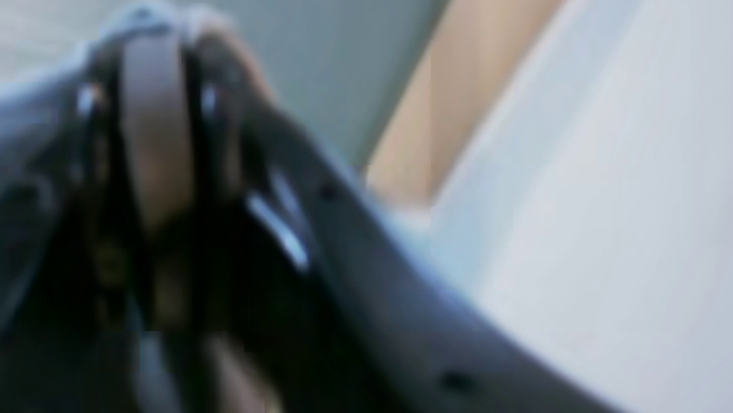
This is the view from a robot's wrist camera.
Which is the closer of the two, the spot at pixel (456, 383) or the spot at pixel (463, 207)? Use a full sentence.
Out of the spot at pixel (456, 383) and the spot at pixel (463, 207), closest to the camera is the spot at pixel (456, 383).

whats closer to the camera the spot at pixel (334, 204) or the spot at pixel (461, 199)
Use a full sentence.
Comparing how far the spot at pixel (334, 204) and the spot at pixel (461, 199) are from the camera, the nearer is the spot at pixel (334, 204).

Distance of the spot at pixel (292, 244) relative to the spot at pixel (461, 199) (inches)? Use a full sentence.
The real-world distance between the spot at pixel (461, 199) and the spot at pixel (292, 244) is approximately 18.9 inches.

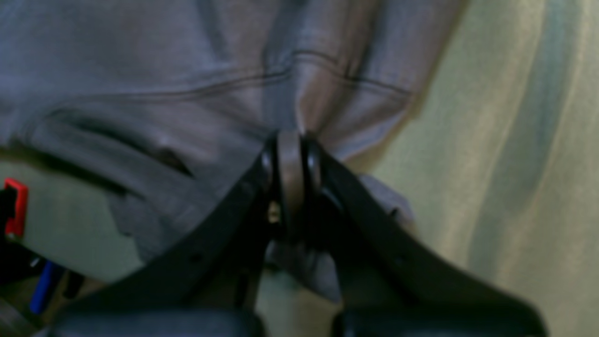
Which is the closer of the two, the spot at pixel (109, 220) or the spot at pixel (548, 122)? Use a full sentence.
Out of the spot at pixel (109, 220) and the spot at pixel (548, 122), closest to the camera is the spot at pixel (548, 122).

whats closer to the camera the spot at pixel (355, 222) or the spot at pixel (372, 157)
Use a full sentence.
Comparing how far the spot at pixel (355, 222) and the spot at pixel (372, 157) are from the camera, the nearer is the spot at pixel (355, 222).

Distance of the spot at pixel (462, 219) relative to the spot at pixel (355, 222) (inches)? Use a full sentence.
The real-world distance between the spot at pixel (355, 222) and the spot at pixel (462, 219) is approximately 2.7 inches.

